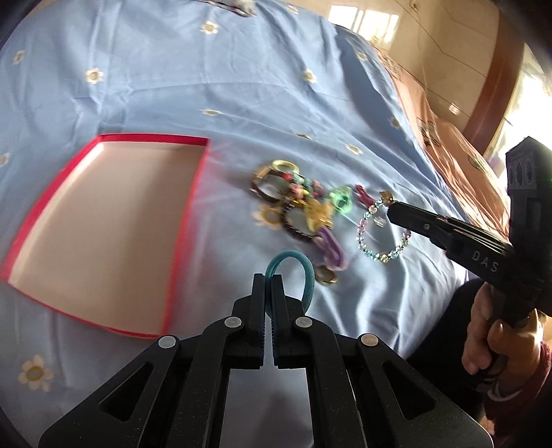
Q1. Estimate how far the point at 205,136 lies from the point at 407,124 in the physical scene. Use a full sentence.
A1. Between the point at 407,124 and the point at 205,136, the distance is 68 cm.

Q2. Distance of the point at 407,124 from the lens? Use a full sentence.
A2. In camera coordinates, the point at 407,124 has a depth of 57 cm.

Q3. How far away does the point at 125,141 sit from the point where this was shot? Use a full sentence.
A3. The estimated depth of the point at 125,141 from the camera is 28 cm.

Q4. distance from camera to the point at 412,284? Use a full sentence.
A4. The distance from the camera to the point at 412,284 is 22 cm.

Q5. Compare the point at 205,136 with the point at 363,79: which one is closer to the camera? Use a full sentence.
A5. Looking at the point at 205,136 and the point at 363,79, the camera sits closer to the point at 205,136.

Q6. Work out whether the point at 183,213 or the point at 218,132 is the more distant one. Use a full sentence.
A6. Of the point at 183,213 and the point at 218,132, the camera is farther from the point at 218,132.

